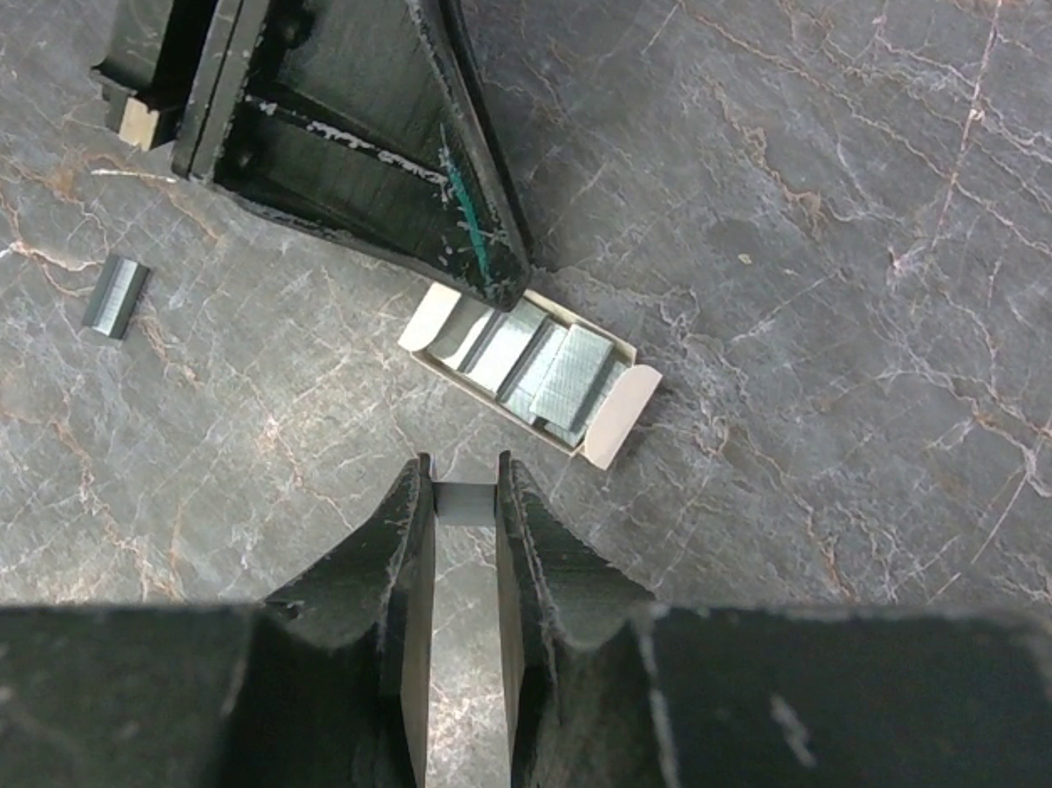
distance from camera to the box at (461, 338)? In this image, the depth of the box at (461, 338) is roughly 20.0 centimeters.
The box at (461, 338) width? The box at (461, 338) measures 3.4 centimeters across.
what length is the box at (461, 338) Based on the photo, the length of the box at (461, 338) is estimated at 6.5 centimeters.
